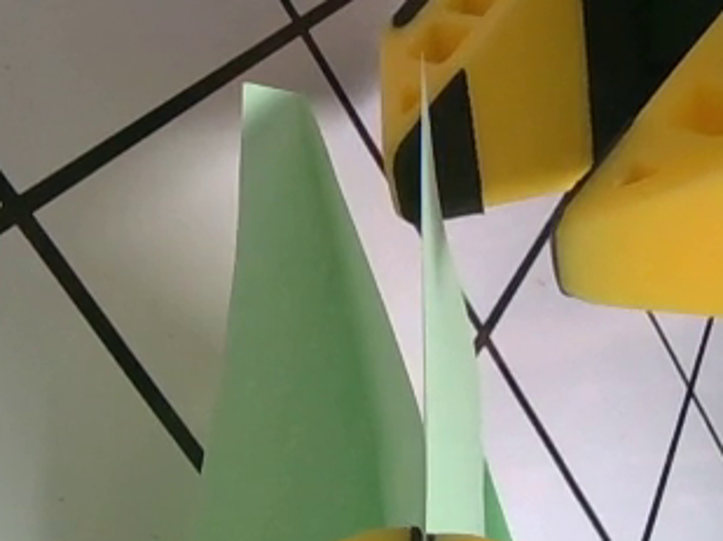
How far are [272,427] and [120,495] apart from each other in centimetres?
2.9

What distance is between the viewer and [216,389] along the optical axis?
0.19m

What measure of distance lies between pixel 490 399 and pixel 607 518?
68 mm

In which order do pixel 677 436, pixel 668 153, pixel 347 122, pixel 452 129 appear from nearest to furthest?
pixel 668 153, pixel 452 129, pixel 347 122, pixel 677 436

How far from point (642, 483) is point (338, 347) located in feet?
0.58

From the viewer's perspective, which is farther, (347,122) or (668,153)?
(347,122)

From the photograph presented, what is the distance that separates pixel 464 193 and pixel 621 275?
0.04 meters

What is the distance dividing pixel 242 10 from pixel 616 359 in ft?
0.60

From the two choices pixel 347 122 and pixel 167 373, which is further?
pixel 347 122

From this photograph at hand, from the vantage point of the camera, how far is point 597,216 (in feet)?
0.42

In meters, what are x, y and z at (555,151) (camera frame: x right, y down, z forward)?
(0.038, -0.024, 0.180)

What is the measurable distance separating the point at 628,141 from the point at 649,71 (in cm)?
7.1

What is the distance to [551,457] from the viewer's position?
27.7cm

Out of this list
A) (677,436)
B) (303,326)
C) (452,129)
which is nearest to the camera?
(452,129)

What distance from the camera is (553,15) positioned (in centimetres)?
16.8

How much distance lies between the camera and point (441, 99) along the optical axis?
156mm

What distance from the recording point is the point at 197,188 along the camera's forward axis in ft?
0.66

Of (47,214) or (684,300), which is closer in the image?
(684,300)

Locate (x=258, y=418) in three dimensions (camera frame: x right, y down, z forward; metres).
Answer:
(-0.019, 0.028, 0.177)

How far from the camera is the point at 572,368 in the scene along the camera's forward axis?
30.0 centimetres

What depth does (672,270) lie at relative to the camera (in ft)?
0.43

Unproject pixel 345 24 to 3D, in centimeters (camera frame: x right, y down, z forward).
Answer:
(-0.4, -6.8, 25.4)

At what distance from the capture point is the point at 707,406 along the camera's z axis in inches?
14.76
